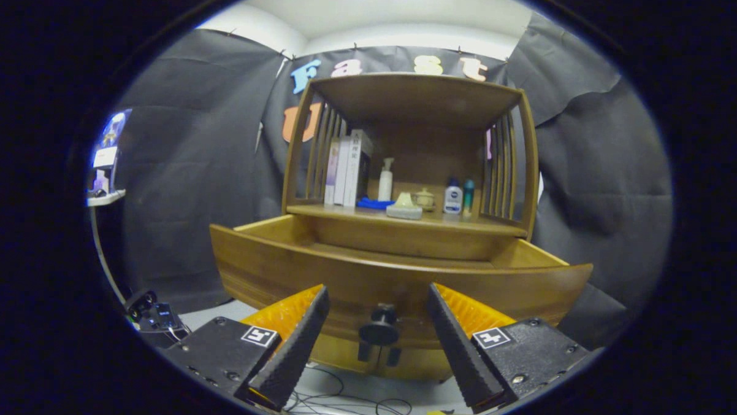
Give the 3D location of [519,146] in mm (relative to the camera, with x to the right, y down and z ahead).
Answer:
(762, -368, 743)

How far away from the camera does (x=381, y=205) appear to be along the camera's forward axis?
1.914ft

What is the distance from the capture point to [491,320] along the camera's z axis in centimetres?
7.3

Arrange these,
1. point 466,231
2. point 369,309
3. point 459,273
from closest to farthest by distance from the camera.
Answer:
point 459,273, point 369,309, point 466,231

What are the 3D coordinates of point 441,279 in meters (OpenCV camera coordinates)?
(0.056, 0.064, 0.136)

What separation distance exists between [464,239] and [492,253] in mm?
96

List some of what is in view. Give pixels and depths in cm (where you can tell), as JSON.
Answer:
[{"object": "teal bottle", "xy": [469, 195], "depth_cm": 63.4}, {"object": "countertop", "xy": [476, 223]}, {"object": "grey-white soap-like block", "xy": [404, 209], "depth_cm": 38.6}, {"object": "blue dish", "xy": [373, 203], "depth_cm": 59.0}, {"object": "small shelf", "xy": [106, 197]}, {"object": "white pump bottle", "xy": [385, 180], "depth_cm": 67.7}]

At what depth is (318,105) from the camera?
3.357ft

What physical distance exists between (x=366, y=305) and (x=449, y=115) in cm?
65.7

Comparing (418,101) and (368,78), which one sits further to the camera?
(418,101)

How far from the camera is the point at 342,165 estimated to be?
23.42 inches

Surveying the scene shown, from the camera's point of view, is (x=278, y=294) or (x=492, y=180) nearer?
(x=278, y=294)

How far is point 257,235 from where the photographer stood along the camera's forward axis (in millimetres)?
311

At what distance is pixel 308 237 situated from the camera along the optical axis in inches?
19.85

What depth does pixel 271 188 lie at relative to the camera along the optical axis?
1147 millimetres

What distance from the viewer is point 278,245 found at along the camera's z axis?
16.7 centimetres

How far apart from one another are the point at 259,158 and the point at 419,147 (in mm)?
1017

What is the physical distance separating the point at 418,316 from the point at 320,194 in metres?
0.535
